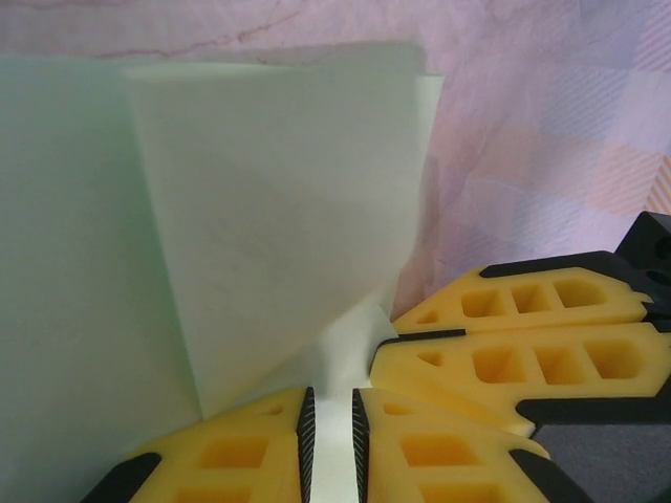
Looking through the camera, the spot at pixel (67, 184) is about 4.5 cm away.
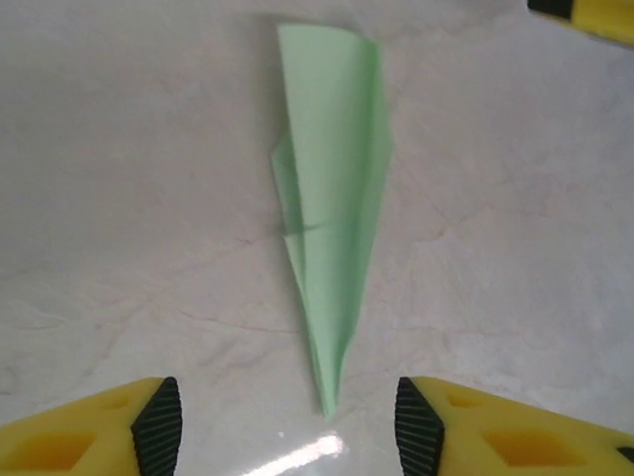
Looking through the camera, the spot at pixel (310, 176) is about 25.0 cm away.
